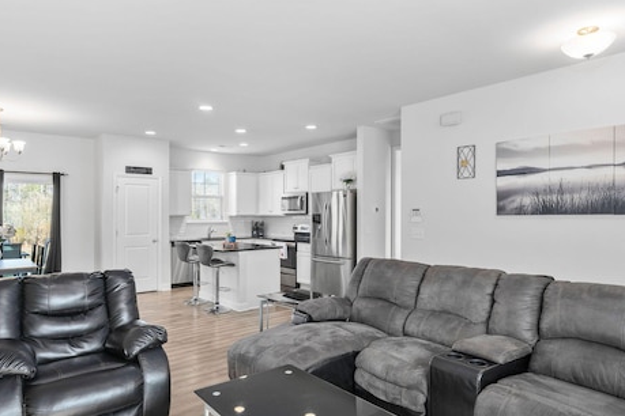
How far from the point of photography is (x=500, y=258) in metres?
4.35

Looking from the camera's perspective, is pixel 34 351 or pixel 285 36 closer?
pixel 34 351

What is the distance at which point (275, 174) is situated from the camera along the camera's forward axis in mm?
8576

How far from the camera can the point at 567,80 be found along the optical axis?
155 inches

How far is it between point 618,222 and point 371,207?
9.95 ft

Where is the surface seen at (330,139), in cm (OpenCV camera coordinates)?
(30, -118, 742)

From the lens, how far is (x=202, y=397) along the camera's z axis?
2.07 m

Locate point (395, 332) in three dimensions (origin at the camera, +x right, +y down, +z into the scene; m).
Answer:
(0.64, 0.97, 3.25)

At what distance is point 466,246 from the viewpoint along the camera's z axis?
4.62 m

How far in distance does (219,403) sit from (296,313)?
1639mm

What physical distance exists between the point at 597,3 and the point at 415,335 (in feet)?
8.12

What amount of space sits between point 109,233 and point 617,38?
6844 millimetres

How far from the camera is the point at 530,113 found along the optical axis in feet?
13.7

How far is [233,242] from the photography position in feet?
21.7

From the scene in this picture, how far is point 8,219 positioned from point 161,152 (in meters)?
2.56

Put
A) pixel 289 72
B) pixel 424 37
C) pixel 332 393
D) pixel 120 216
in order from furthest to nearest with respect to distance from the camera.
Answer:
1. pixel 120 216
2. pixel 289 72
3. pixel 424 37
4. pixel 332 393

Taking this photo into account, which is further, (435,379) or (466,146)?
(466,146)

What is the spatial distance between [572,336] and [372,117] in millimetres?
3883

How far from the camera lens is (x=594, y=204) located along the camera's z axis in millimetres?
3726

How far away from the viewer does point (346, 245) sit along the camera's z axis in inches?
249

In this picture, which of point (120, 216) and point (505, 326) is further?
point (120, 216)

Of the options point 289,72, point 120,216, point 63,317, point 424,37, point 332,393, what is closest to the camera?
point 332,393

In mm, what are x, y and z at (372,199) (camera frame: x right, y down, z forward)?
(859, -118, 6155)
